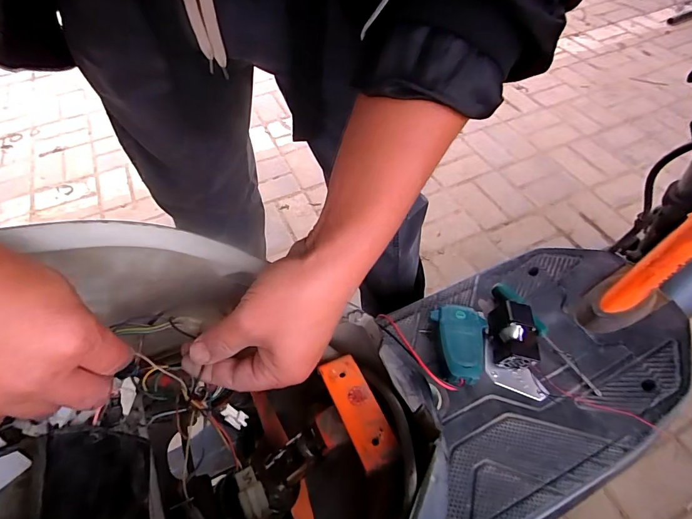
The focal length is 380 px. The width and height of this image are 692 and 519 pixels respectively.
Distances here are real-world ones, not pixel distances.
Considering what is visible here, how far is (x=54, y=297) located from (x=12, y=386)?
0.142 feet

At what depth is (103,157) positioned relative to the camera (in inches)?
51.91

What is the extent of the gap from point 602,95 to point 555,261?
1.113 metres

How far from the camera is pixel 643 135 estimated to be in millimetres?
1178

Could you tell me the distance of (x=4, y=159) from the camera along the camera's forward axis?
1.356 m

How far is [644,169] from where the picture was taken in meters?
1.065

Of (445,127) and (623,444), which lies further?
(623,444)

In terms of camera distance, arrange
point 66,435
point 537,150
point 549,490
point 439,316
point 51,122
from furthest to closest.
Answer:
point 51,122 → point 537,150 → point 439,316 → point 549,490 → point 66,435

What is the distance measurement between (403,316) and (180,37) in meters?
0.428

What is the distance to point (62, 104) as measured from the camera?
152.3 cm

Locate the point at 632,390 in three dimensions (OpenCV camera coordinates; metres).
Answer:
(0.368, 0.168, 0.493)

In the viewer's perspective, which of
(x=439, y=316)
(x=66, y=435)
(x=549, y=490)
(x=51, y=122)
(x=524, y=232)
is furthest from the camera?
(x=51, y=122)

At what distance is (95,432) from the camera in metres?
0.239

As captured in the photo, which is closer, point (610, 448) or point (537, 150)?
point (610, 448)

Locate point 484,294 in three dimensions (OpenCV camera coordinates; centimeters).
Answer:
(21.3, 5.3, 59.0)

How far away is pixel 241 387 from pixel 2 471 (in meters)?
0.149

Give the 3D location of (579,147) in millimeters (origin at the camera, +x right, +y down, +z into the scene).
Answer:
(731, -352, 1203)

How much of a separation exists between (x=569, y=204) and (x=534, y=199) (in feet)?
0.296

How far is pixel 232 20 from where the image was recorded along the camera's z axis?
13.49 inches

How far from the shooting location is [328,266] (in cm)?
22.5

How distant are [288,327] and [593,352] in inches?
19.11

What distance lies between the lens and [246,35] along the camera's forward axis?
35.5 centimetres
